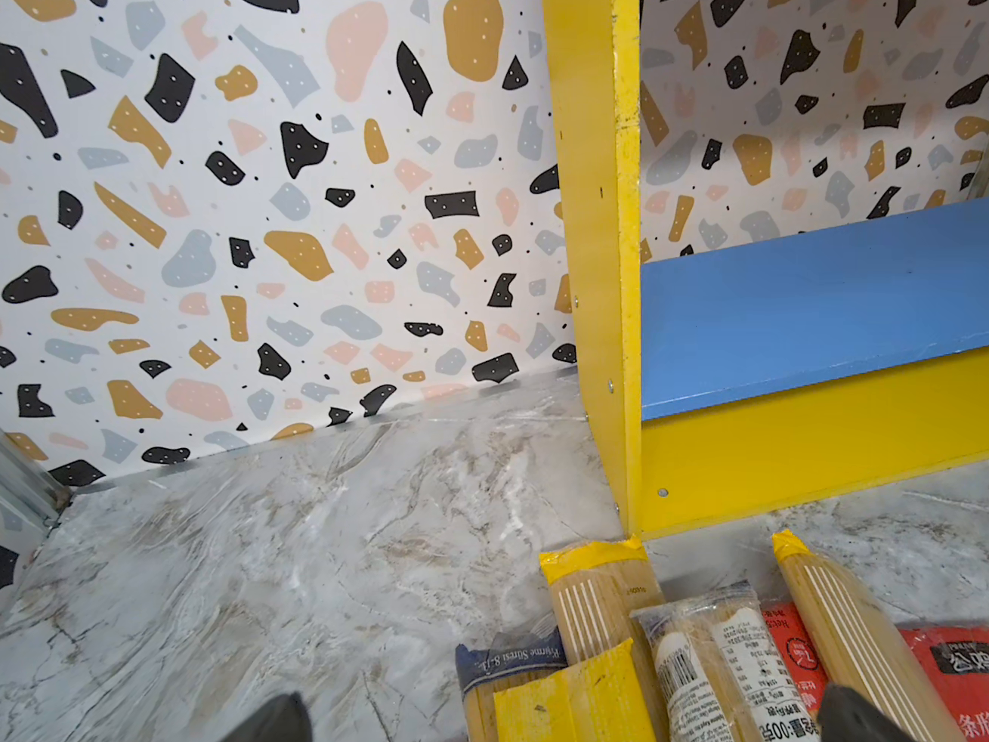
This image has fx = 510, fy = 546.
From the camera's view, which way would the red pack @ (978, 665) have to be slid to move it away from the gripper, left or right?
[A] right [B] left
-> A
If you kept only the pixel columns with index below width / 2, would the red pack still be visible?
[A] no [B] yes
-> A
